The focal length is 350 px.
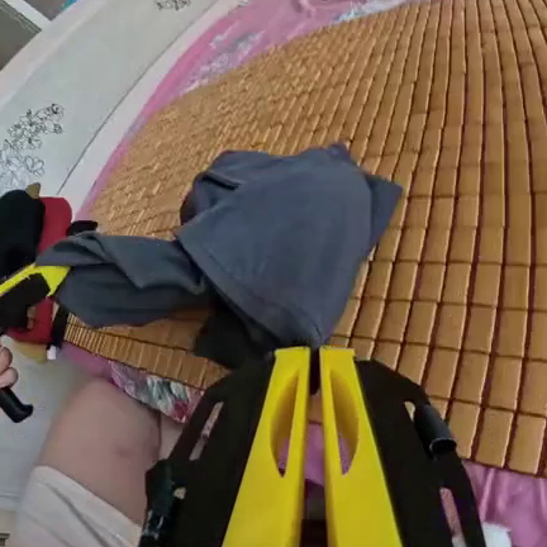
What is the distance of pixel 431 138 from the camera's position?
0.401 m

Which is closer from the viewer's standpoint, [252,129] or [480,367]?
[480,367]

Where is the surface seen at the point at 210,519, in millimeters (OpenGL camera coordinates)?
(-14, -47, -58)

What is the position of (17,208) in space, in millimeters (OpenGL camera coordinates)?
(-622, 185, -751)

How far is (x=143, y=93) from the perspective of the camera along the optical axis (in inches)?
54.93

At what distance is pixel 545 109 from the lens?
0.327 meters

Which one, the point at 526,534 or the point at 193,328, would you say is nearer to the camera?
the point at 526,534

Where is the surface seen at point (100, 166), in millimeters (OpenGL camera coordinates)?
(-665, 432, -1288)

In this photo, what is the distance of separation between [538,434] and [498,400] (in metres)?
0.040

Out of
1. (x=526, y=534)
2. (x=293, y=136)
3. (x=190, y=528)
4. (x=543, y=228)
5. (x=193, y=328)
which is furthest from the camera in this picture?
(x=293, y=136)

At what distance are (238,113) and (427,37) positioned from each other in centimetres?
42.6

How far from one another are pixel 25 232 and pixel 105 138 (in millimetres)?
710

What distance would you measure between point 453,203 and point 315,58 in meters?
0.581

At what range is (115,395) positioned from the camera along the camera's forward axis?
53.7 cm

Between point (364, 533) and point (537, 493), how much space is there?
0.752 feet

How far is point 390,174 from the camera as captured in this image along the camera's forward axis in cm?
40.7

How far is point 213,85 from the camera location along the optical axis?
106.9 cm

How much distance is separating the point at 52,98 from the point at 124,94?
29.6cm

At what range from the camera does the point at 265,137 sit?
2.099ft

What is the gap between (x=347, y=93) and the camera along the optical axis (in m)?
0.571

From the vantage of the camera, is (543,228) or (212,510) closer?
(212,510)

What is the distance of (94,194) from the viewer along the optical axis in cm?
122.6

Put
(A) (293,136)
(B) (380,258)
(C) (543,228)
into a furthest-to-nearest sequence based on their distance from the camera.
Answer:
(A) (293,136) > (B) (380,258) > (C) (543,228)
